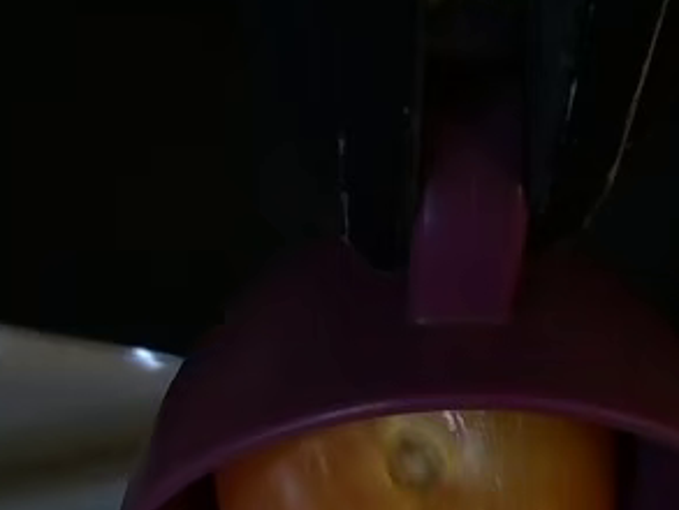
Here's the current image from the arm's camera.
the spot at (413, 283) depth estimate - 0.089 meters
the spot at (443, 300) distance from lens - 0.086 meters
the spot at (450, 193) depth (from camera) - 0.080 meters
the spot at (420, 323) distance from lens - 0.089 meters
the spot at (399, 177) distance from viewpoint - 0.078 meters
